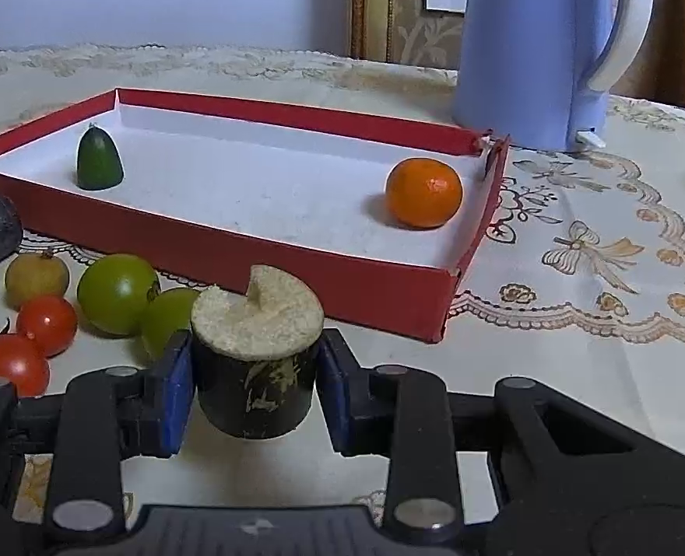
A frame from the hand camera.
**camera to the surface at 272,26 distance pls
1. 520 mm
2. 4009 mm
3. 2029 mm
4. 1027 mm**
4.

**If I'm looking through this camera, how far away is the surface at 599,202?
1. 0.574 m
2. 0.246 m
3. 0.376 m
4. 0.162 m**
3.

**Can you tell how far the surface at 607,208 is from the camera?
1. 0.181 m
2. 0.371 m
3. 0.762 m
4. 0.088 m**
2.

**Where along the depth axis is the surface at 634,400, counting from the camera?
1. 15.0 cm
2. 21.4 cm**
2.

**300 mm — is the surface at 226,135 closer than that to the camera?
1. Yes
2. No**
2.

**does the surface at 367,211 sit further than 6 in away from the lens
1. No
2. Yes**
2.

